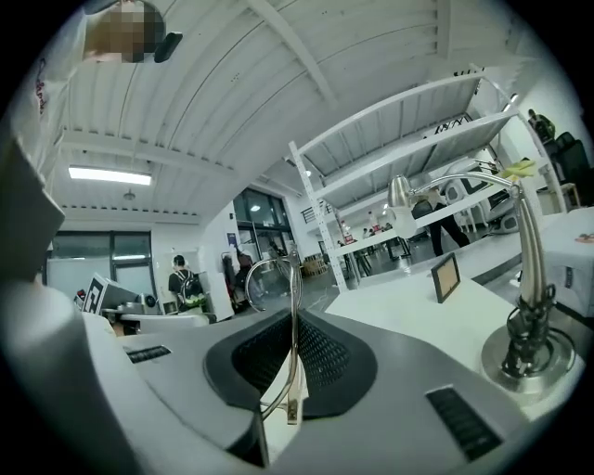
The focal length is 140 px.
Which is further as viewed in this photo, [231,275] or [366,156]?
[231,275]

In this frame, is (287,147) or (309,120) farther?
(287,147)

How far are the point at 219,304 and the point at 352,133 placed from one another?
3.45 meters

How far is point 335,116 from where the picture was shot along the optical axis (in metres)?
1.52

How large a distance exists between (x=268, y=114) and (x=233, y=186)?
141.4 cm

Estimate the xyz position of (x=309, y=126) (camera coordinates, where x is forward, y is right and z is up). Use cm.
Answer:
(162.6, 17.3, 151.6)

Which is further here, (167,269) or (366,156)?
(167,269)

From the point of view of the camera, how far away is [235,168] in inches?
89.14

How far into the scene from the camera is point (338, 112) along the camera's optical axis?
146.2 cm

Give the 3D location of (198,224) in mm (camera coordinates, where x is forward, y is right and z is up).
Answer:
(3222, -2589, 339)

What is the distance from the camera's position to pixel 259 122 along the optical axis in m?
1.55

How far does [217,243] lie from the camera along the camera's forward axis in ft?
11.48

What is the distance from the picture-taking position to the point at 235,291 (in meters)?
3.17

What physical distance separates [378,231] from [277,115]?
189.1cm

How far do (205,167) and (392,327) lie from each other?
8.604 feet

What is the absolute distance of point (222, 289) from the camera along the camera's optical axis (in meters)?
2.75

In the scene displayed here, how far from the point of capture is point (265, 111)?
4.626 feet
